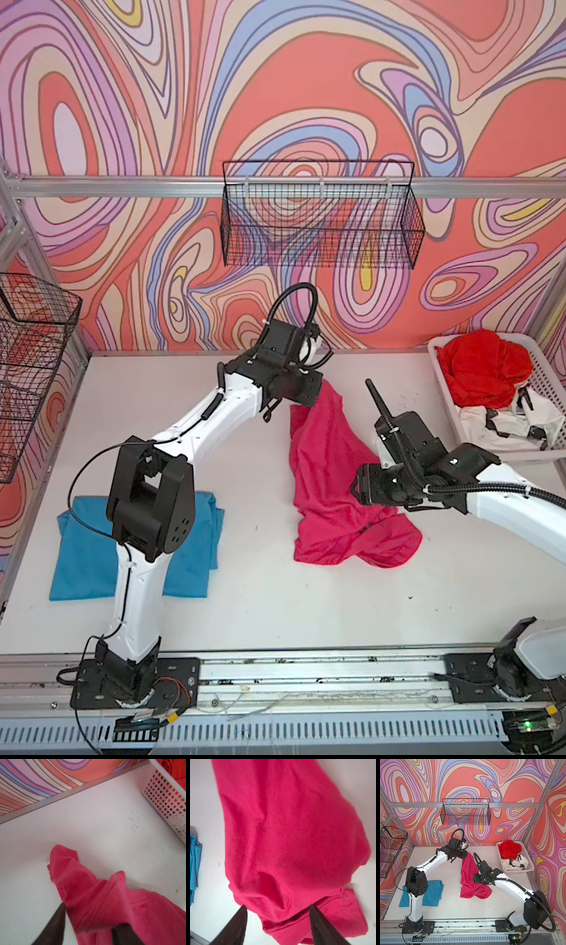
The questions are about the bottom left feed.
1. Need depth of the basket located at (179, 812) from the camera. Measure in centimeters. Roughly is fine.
30 cm
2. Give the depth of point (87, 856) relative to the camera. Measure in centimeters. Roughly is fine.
28 cm
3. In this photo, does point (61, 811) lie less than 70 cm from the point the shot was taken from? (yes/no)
Yes
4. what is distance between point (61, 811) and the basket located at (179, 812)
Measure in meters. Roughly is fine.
0.33 m
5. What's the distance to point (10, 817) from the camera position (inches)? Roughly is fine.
11 in
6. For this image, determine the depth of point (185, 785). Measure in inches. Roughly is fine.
12 in
